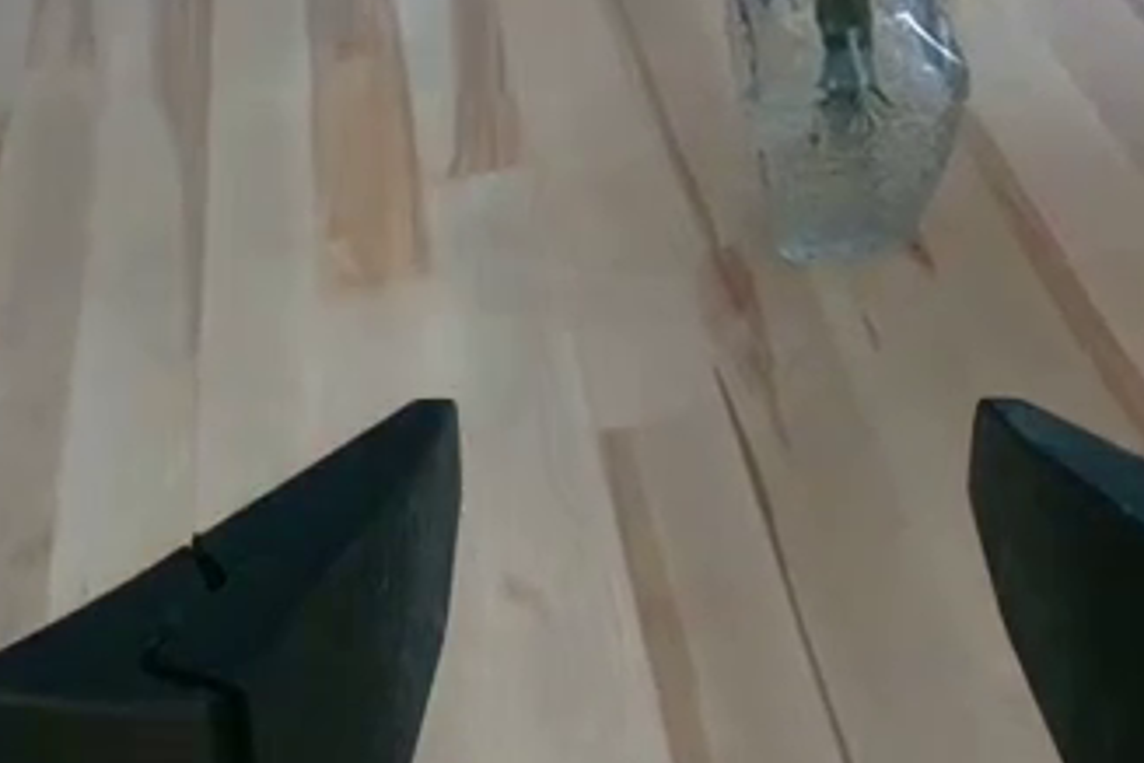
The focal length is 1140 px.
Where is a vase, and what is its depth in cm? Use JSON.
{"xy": [837, 26], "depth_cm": 33.1}
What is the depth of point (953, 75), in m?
0.340
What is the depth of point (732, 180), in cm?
43.8
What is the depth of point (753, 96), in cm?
35.6
